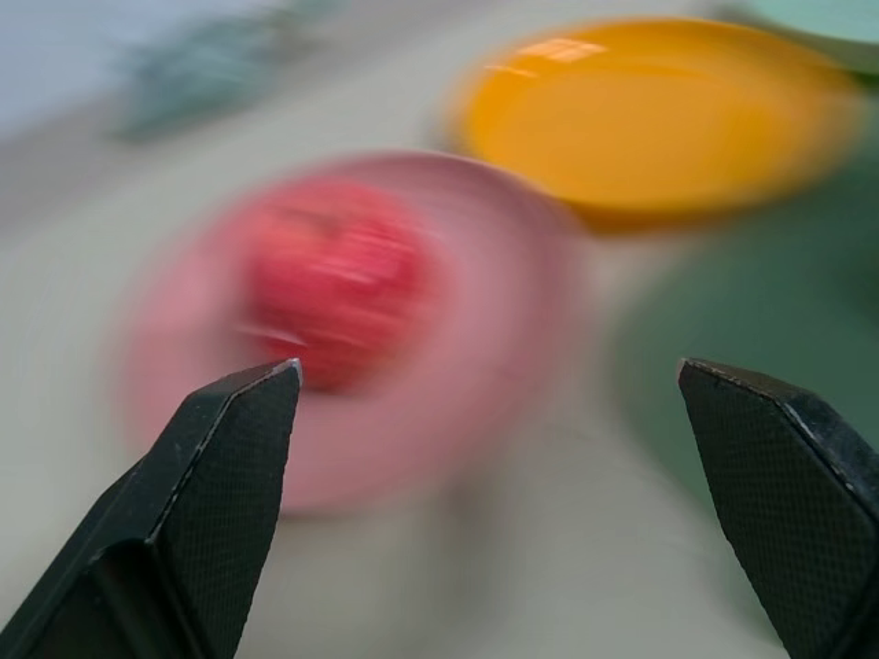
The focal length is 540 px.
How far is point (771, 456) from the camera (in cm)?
7.4
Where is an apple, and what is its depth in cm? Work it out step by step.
Pixel: (337, 273)
Opposite edges: (249, 272), (422, 299)
Apparent size = √((422 − 249)² + (299 − 272)²) = 175 px
Actual size ≈ 6.7 cm
Distance from the camera = focal length × actual size ÷ apparent size = 540 × 6.7 ÷ 175 = 20.7 cm
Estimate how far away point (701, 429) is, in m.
0.094
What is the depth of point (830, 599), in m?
0.063
